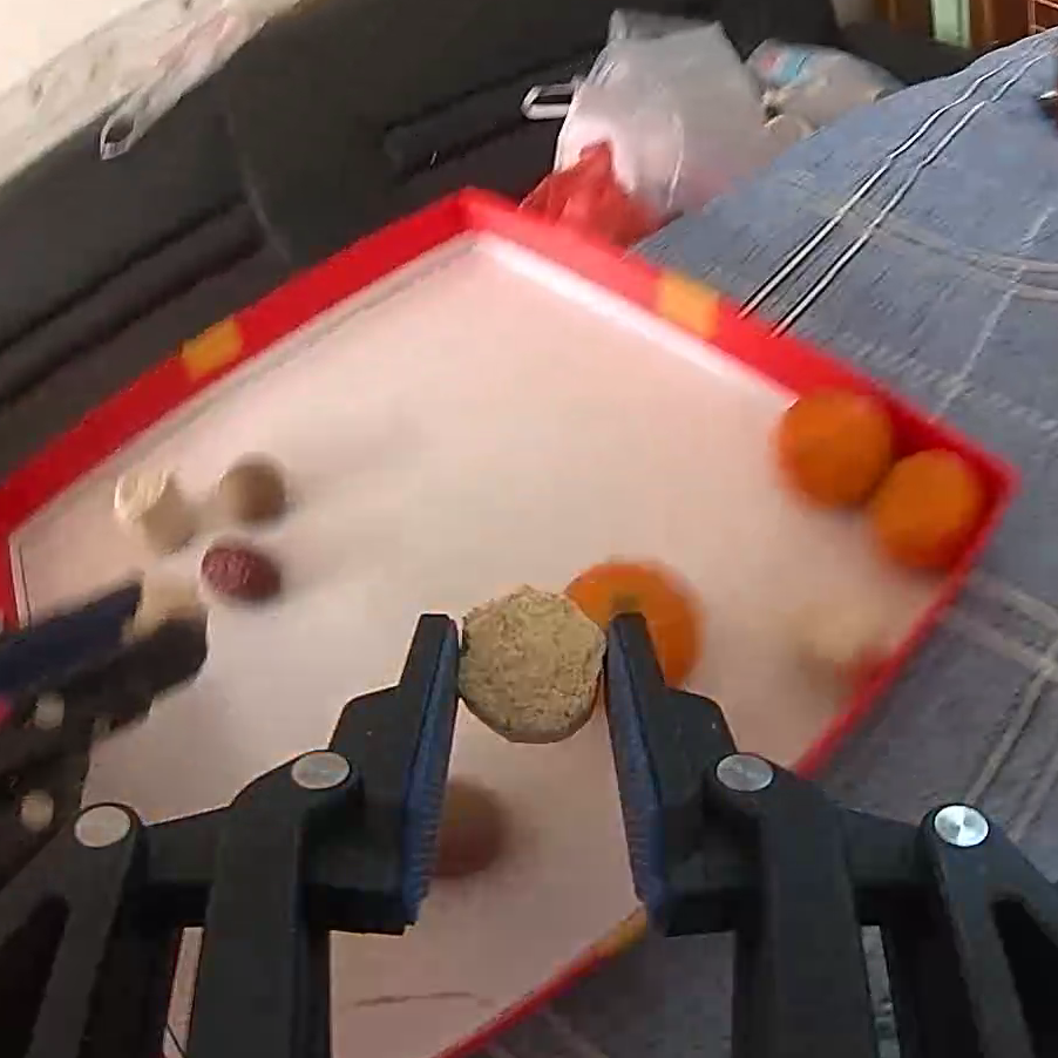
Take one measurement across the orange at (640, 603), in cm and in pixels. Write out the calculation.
True size ≈ 3.1 cm
Edge pixels: (594, 565), (699, 652)
Size in pixels = √((699 − 594)² + (652 − 565)²) = 136 px
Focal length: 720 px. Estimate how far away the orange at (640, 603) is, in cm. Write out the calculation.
Distance = focal length × true size ÷ size in pixels = 720 × 3.1 ÷ 136 = 16.4 cm
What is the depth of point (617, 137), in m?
0.707
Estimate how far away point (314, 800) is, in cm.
7.1
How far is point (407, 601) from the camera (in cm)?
20.1
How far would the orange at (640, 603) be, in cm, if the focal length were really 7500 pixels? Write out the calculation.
Distance = focal length × true size ÷ size in pixels = 7500 × 3.1 ÷ 136 = 171.0 cm
